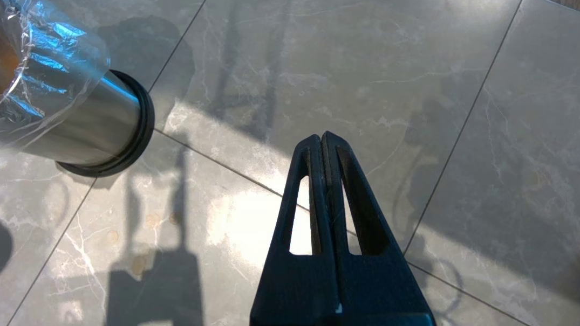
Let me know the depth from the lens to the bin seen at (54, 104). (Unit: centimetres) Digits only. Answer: 44.2
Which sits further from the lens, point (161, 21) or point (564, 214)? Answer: point (161, 21)
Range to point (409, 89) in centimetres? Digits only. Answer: 66.0
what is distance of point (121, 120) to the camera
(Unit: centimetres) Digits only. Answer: 62.2
